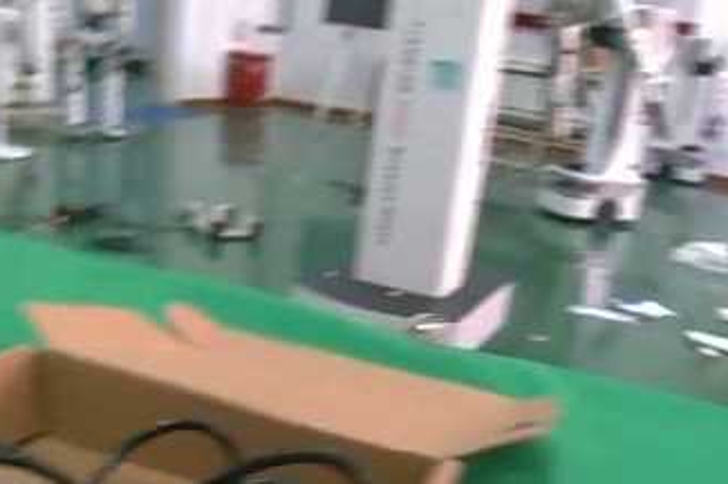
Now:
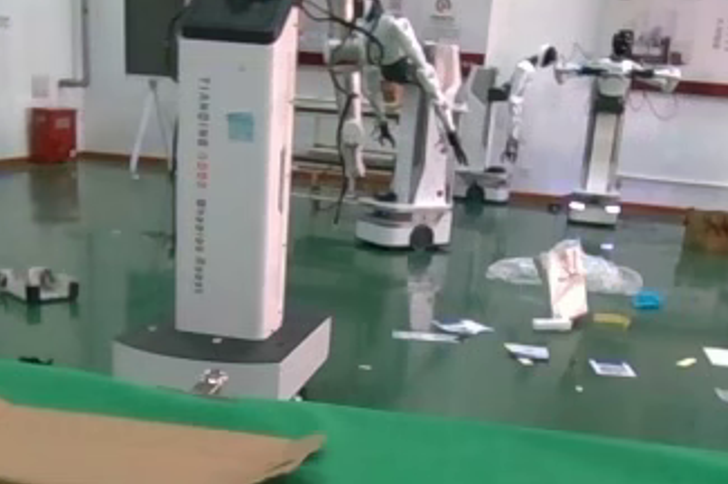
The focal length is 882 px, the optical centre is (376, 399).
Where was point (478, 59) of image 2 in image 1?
[688, 29]
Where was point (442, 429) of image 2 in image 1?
[685, 410]
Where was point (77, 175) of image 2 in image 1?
[266, 120]
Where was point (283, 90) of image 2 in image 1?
[492, 41]
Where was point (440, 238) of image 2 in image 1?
[628, 214]
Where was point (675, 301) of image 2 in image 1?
out of view
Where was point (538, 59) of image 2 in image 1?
out of view
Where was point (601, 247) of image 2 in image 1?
out of view
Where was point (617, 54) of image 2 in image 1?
out of view
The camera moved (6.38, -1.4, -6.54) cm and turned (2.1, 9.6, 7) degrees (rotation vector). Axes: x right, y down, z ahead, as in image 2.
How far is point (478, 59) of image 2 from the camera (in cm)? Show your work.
In image 1: (688, 29)
Lens distortion: small
Without the rotation = (688, 29) rotated by (-2.1, -9.6, -7) degrees = (485, 55)
Disparity in x = 485 − 478 = 7 px, too small to triangulate
Depth by eye ≈ 652.3 cm
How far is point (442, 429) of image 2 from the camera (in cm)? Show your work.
In image 1: (685, 410)
Lens distortion: small
Without the rotation = (685, 410) rotated by (-2.1, -9.6, -7) degrees = (528, 414)
Disparity in x = 528 − 442 = 86 px
Pixels from centre = 528 − 376 = 152 px
Depth = (focal length × move right − pixels from centre × move ahead) / disparity = (882 × 6.38 − 152 × (-6.54)) / 86 = (5627.16 − (-994.08)) / 86 = 6621.24 / 86 = 77.0 cm
